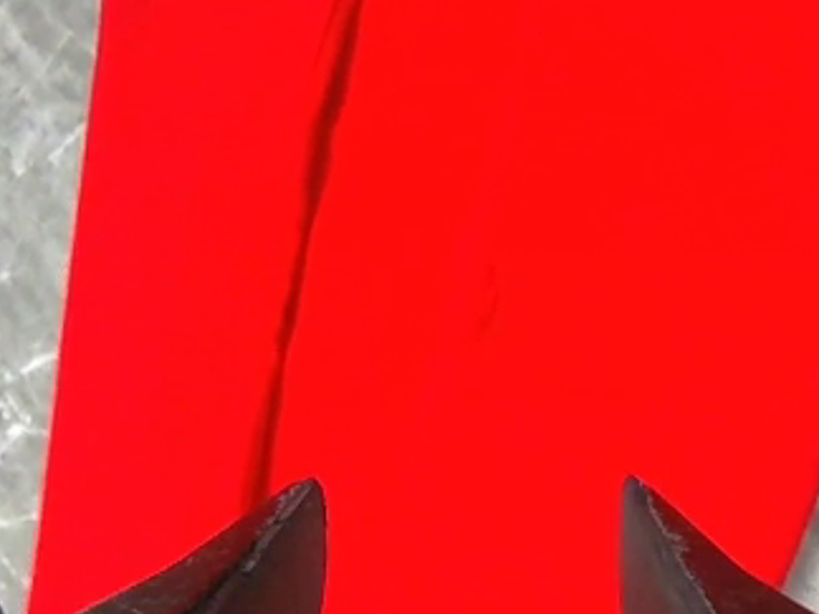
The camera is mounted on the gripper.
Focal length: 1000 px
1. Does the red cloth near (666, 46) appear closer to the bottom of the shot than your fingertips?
No.
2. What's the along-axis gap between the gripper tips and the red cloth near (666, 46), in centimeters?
I'd say 12.3cm.
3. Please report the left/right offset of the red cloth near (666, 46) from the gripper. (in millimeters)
Probably 41mm right.
